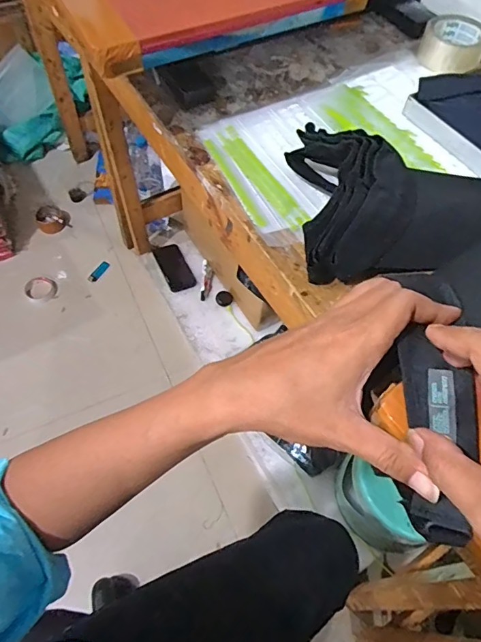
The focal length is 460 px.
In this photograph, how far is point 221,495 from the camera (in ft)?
3.704

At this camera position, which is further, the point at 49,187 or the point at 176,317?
the point at 49,187

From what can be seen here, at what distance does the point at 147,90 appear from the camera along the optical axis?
27.14 inches

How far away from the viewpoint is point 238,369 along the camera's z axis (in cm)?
31.4

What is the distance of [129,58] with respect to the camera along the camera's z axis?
0.516m

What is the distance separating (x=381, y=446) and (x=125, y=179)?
1.069 meters

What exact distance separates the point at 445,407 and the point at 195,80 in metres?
0.614

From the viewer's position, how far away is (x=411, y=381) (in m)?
0.304

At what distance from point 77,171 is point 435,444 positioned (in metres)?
1.572

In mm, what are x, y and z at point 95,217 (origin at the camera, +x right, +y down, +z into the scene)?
(-486, -348, 1551)

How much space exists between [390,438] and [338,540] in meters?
0.445

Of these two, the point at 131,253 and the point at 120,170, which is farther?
the point at 131,253

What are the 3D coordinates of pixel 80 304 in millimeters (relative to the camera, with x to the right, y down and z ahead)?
(-470, -47, 1354)

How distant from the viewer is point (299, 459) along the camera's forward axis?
1.042 m

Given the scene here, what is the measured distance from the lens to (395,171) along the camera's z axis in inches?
20.10

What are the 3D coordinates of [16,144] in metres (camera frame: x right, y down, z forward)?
(-0.772, -0.605, 1.589)

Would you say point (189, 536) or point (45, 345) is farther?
point (45, 345)

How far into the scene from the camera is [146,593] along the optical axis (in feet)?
1.984

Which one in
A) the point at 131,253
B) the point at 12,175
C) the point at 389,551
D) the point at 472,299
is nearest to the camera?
the point at 472,299

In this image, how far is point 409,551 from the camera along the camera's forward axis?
100.6 cm

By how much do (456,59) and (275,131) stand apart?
0.330 metres

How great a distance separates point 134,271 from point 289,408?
1168 millimetres

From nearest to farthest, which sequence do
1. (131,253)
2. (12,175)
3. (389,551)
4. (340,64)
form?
(340,64)
(389,551)
(131,253)
(12,175)
